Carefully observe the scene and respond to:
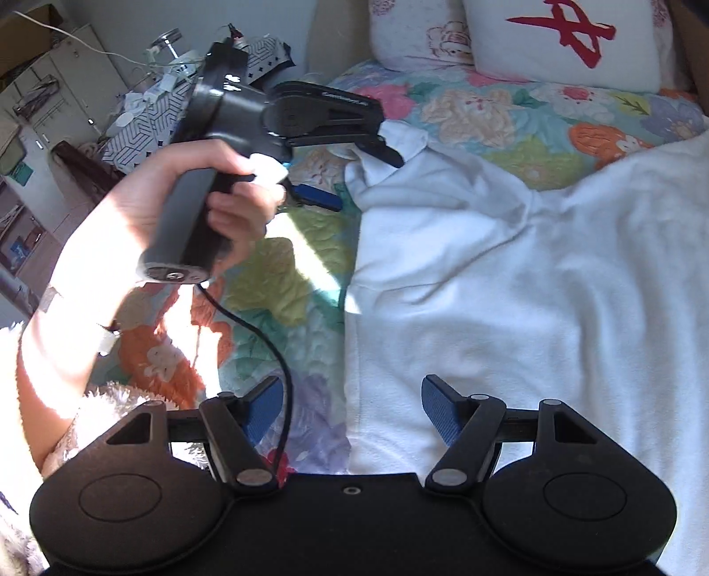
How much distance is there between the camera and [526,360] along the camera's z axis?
177 millimetres

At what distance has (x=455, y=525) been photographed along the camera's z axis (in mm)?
45

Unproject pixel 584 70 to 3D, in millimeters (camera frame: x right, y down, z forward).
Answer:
(351, -359, 304)

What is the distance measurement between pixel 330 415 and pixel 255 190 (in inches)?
5.81

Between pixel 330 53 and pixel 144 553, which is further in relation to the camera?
pixel 330 53

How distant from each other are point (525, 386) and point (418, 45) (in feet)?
2.03

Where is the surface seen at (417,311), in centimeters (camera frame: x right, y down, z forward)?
(4.5, 0.2, 22.1)

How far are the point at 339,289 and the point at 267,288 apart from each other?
0.07 metres

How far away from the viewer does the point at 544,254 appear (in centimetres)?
21.8

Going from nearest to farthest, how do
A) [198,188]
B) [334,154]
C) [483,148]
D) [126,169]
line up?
[198,188]
[483,148]
[334,154]
[126,169]

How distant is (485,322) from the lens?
0.659 feet

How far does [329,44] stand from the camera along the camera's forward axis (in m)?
0.72

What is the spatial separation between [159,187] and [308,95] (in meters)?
0.11

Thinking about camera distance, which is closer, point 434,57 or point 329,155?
point 329,155

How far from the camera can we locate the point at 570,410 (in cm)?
7.7

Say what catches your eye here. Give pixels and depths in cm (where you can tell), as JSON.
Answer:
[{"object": "white pillow", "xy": [563, 40]}, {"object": "floral quilt", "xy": [275, 283], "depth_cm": 29.2}, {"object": "white garment", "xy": [509, 283], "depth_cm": 21.2}]

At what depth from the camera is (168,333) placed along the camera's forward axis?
0.30 metres

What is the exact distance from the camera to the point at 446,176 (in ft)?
0.99
